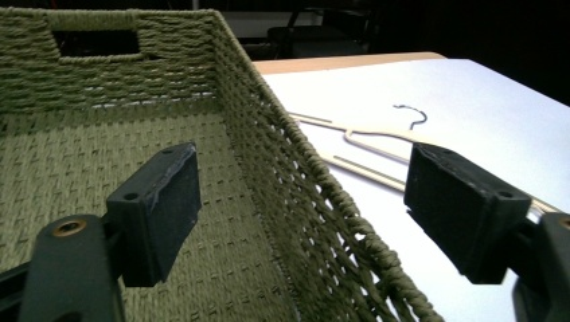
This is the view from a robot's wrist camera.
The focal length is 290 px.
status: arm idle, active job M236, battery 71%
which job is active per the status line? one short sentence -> The active job is M236.
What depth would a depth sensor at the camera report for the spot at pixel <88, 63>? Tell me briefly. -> Looks like 32.5 centimetres.
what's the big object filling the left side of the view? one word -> basket
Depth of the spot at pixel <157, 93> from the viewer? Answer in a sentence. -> Its depth is about 37.5 centimetres.
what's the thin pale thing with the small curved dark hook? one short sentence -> It looks like a clothes hanger.
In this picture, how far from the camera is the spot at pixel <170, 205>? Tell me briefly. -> 8.3 centimetres, roughly.
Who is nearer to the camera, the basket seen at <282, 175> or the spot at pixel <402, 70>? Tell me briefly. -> The basket seen at <282, 175>.
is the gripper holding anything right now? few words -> no, jaws open around basket wall
